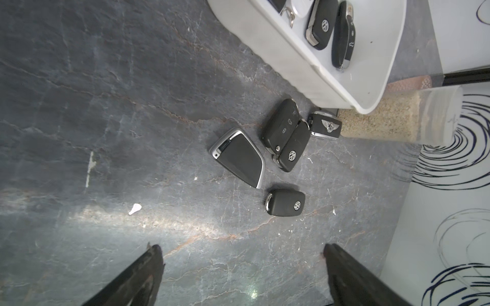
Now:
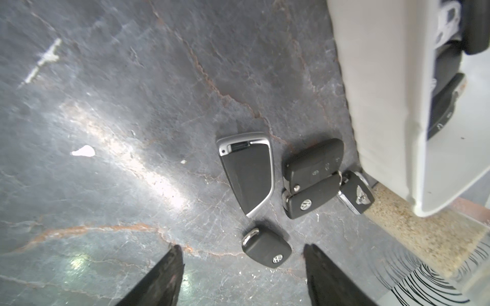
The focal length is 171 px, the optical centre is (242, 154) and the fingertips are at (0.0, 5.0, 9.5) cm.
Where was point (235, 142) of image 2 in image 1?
[220, 145]
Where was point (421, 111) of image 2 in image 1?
[308, 57]
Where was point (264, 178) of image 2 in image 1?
[253, 156]
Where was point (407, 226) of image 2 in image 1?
[371, 124]
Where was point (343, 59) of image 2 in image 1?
[255, 51]
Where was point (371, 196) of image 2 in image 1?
[337, 121]
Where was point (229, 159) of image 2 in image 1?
[223, 157]
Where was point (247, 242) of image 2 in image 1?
[268, 206]
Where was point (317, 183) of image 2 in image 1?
[290, 136]
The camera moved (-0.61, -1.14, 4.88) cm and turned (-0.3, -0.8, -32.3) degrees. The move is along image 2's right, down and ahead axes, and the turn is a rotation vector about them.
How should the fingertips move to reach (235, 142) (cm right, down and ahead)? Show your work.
Same point in image 1: (220, 145)
Lens distortion: small
With the camera's turn undone = (220, 145) rotated by (0.3, 0.8, 32.3) degrees = (231, 134)
Parallax in y = 134 - 142 = -8 px, too small to triangulate
Depth by eye: about 11.9 cm
Right of the camera = (x - centre x) * depth / focal length = (235 - 242) * 11.9 / 171 = -0.5 cm
Down from the camera = (y - centre y) * depth / focal length = (142 - 154) * 11.9 / 171 = -0.8 cm
From the fingertips = (right, down, depth) - fingertips = (-0.5, -0.8, 11.9) - (0.0, 5.0, 9.5) = (-0.5, -5.8, 2.4) cm
Is that point where the fingertips would close? no
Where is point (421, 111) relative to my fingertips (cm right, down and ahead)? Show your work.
Same point in image 1: (308, 57)
Lens distortion: small
With the camera's turn undone = (308, 57) rotated by (0.3, 0.8, 32.3) degrees = (353, 107)
Parallax in x = 353 - 421 = -68 px
Pixels from centre = 353 - 242 = 111 px
Depth = (focal length * move right - pixels from centre * move ahead) / parallax = (171 * (-0.61) - 111 * 4.88) / (-68) = (-104.31 - 541.68) / (-68) = -645.99 / (-68) = 9.5 cm
Right of the camera = (x - centre x) * depth / focal length = (421 - 242) * 9.5 / 171 = 9.9 cm
Down from the camera = (y - centre y) * depth / focal length = (111 - 154) * 9.5 / 171 = -2.4 cm
From the fingertips = (right, down, depth) - fingertips = (9.9, -2.4, 9.5) - (0.0, 5.0, 9.5) = (9.9, -7.4, 0.0) cm
Is that point where the fingertips would close? no
